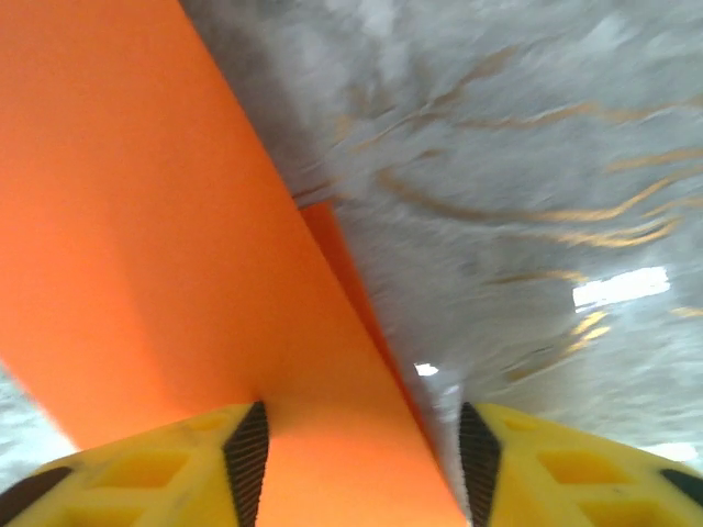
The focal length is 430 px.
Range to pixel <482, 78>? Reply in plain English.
Roughly 7.1 cm from the viewpoint.
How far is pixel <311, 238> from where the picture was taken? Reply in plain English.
Roughly 8.3 cm.
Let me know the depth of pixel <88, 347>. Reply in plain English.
That's 10.1 cm.
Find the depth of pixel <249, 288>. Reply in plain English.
Somewhere near 8.8 cm.
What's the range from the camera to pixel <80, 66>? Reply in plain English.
That's 7.6 cm.
